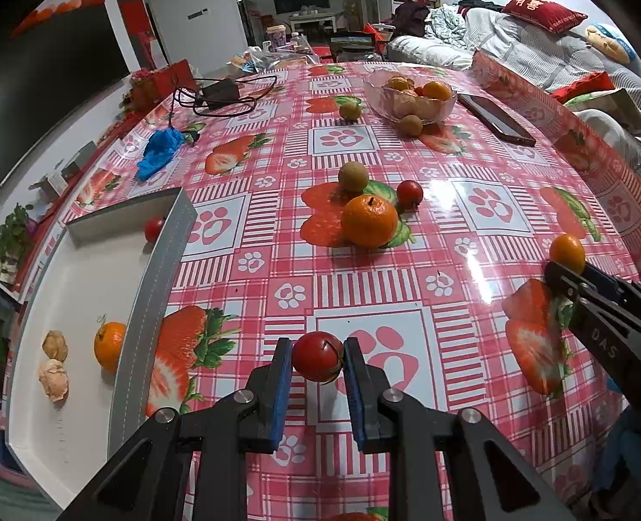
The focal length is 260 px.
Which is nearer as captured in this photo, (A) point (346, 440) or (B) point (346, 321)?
(A) point (346, 440)

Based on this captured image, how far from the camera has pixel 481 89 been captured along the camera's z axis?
0.406 metres

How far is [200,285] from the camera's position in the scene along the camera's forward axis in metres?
0.178

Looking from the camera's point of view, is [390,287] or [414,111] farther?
[414,111]

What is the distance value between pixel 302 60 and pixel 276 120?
667 millimetres

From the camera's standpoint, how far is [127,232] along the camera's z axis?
0.738 ft

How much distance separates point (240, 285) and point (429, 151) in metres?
0.233

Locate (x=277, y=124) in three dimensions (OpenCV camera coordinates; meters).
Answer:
(-0.056, -0.184, 0.317)

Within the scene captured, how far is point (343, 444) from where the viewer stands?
0.359ft

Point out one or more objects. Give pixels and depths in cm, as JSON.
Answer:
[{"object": "small red tomato", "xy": [317, 356], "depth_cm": 10.2}, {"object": "white tray", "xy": [152, 262], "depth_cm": 15.5}, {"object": "tabletop", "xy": [366, 288], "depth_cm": 16.3}]

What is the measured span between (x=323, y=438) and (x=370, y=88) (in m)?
0.352

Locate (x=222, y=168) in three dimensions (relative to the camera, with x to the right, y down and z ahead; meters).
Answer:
(-0.110, -0.105, 0.269)

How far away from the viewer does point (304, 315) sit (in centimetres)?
15.6

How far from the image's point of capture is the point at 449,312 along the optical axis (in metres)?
0.145

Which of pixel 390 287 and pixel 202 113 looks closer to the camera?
pixel 390 287

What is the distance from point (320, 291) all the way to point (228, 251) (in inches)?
3.16

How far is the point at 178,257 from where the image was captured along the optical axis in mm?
191

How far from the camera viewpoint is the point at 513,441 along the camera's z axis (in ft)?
0.299
